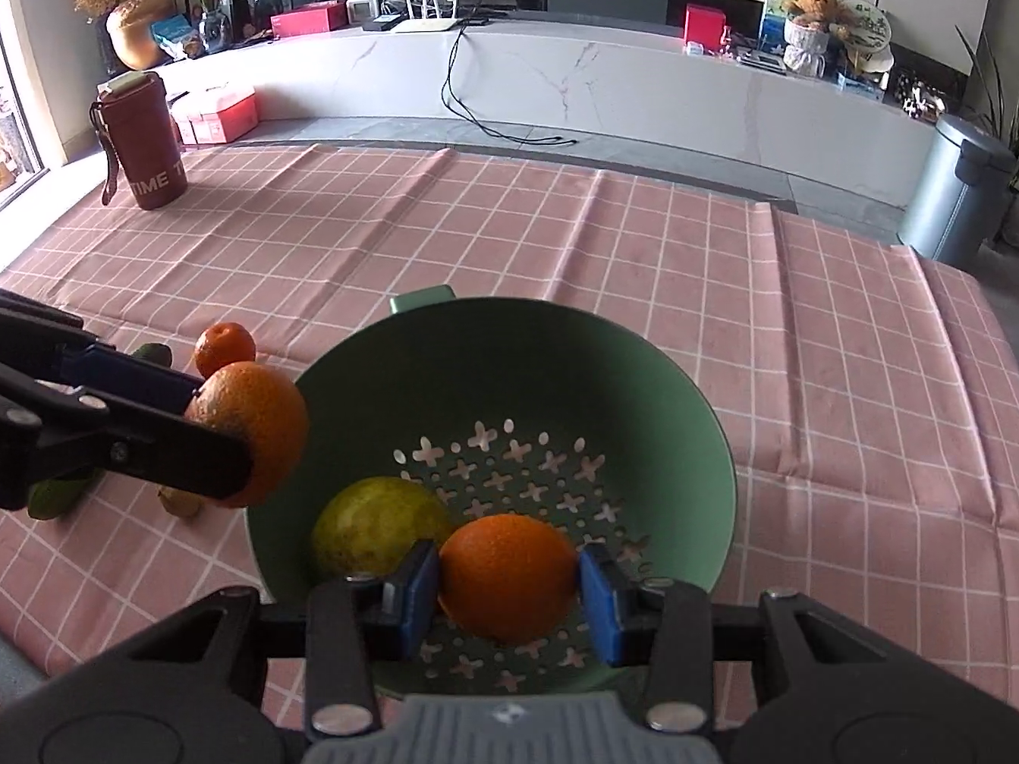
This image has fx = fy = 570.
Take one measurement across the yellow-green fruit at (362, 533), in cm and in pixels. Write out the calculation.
Actual size ≈ 6.0 cm
Edge pixels: (314, 563), (432, 492)
Size in pixels = √((432 - 314)² + (563 - 492)²) = 138 px
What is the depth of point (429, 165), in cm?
55.2
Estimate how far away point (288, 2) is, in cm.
166.9
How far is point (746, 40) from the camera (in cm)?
138.0
